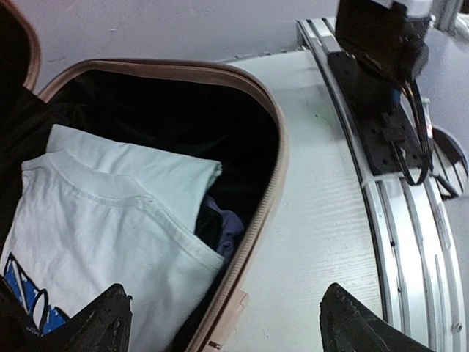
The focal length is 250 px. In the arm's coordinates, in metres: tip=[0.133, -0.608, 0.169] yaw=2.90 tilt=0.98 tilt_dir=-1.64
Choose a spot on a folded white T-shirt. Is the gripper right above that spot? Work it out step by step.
Folded white T-shirt: pixel (96, 235)
Going straight down, the gripper lands at: (265, 300)
Error right in the picture ≈ -0.141 m
Error up in the picture ≈ 0.050 m
Picture right, in the arm's axes = (cos(yaw), sin(yaw)) = (cos(2.90), sin(2.90)) = (-0.971, 0.239)
Picture up, in the arm's axes = (-sin(yaw), cos(yaw)) = (-0.239, -0.971)
Move = error right × picture right + error up × picture up = -0.141 × (-0.971, 0.239) + 0.050 × (-0.239, -0.971) = (0.125, -0.082) m
Target = tip + move = (0.133, -0.608) + (0.125, -0.082) = (0.258, -0.690) m
Distance to move = √(0.125² + (-0.082)²) = 0.149 m
Lined up (within 0.02 m)? 0.149 ≥ 0.02, so no
